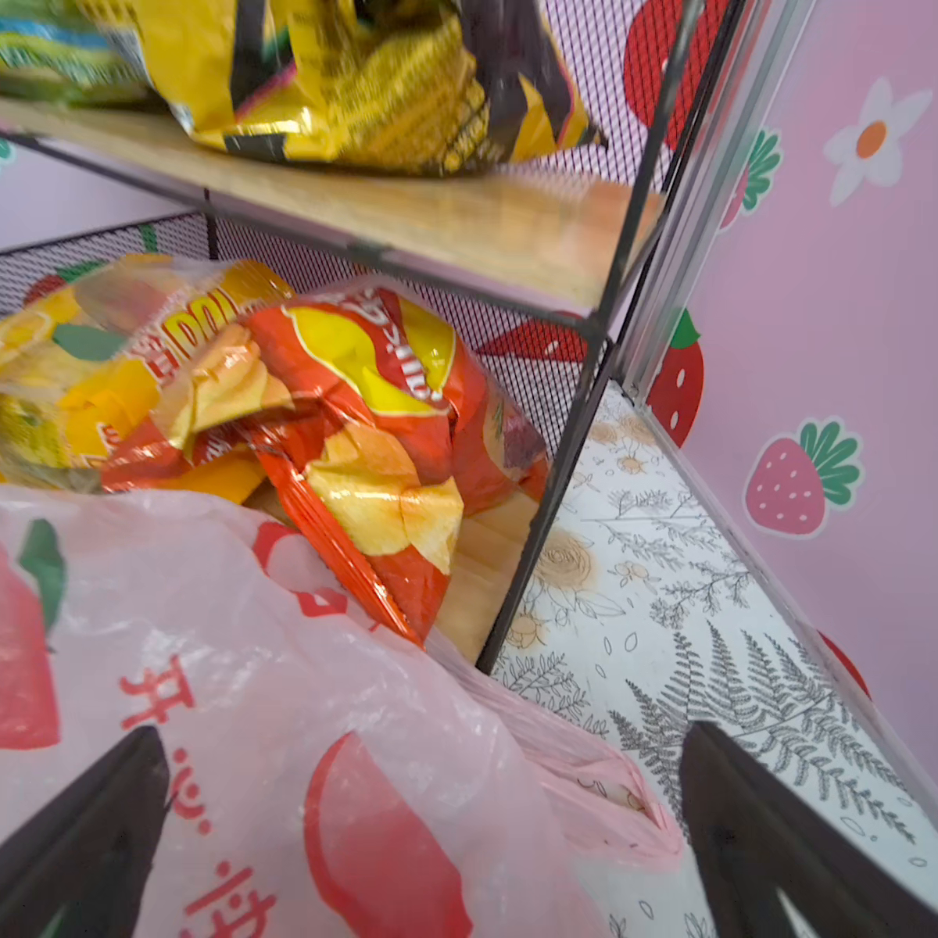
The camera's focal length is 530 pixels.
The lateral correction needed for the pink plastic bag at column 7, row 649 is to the left.
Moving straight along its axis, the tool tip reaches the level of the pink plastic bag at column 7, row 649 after 38 mm.
